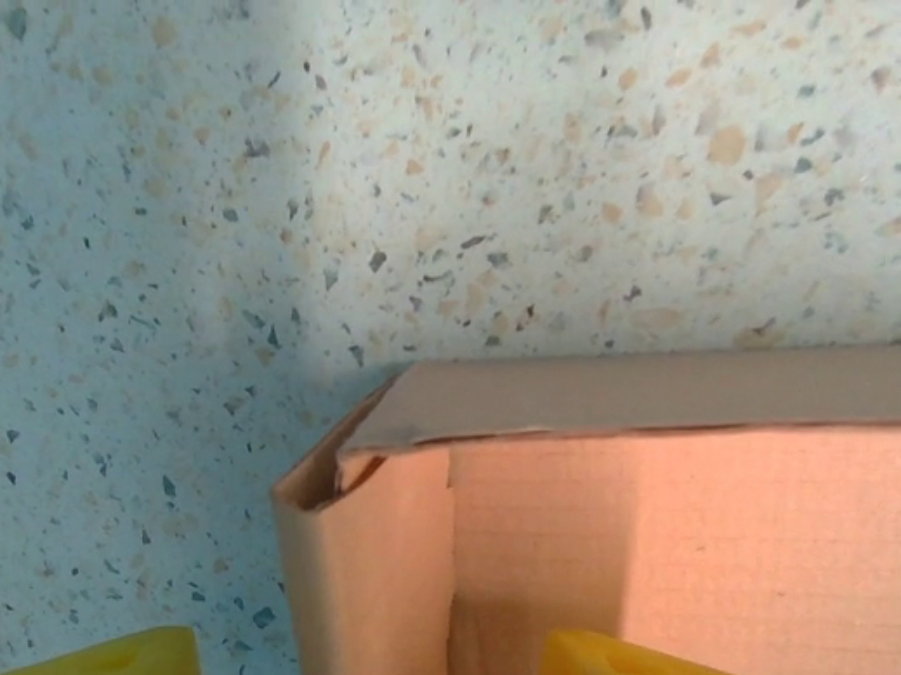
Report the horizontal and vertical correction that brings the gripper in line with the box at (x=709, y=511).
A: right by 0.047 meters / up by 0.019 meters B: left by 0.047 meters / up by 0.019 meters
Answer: A: right by 0.047 meters / up by 0.019 meters
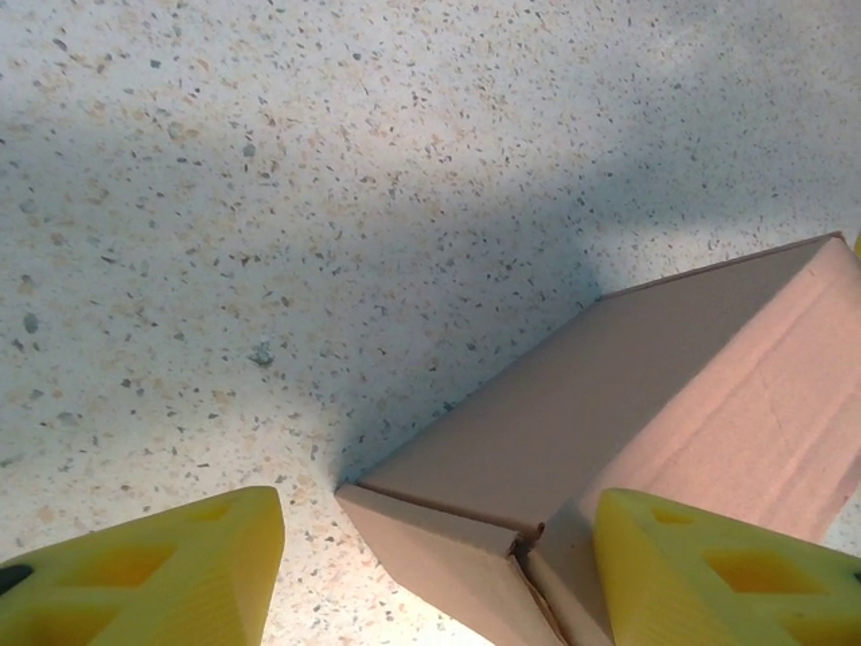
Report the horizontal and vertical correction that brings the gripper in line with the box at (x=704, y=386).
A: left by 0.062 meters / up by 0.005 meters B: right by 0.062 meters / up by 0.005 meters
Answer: B: right by 0.062 meters / up by 0.005 meters
